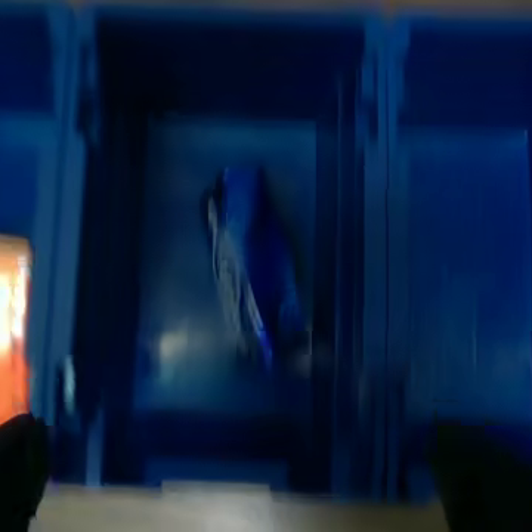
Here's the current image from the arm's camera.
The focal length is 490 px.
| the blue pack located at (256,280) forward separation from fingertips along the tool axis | 9.6 centimeters |
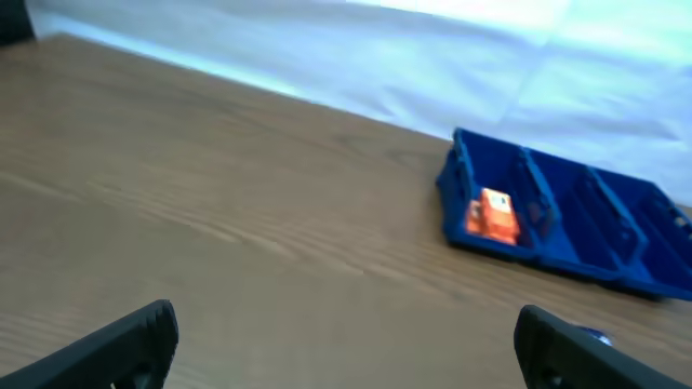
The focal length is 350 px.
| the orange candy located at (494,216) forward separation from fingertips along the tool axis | 29.4 centimeters |
